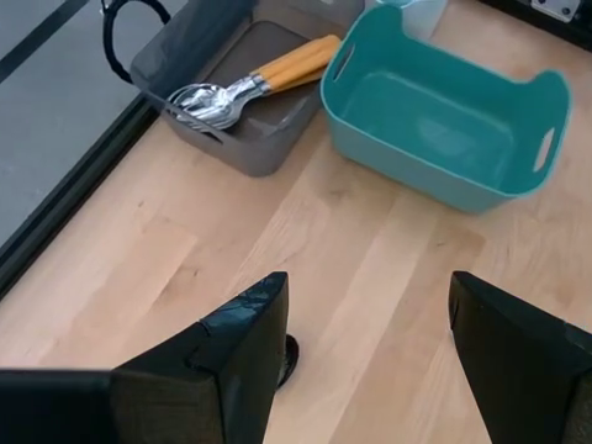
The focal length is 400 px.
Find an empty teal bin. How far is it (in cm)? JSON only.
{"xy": [444, 117], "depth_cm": 42.3}
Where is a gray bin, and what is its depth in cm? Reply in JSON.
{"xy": [199, 49], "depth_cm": 40.8}
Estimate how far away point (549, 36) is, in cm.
47.4
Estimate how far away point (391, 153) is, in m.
0.332
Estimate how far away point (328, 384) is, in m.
0.335
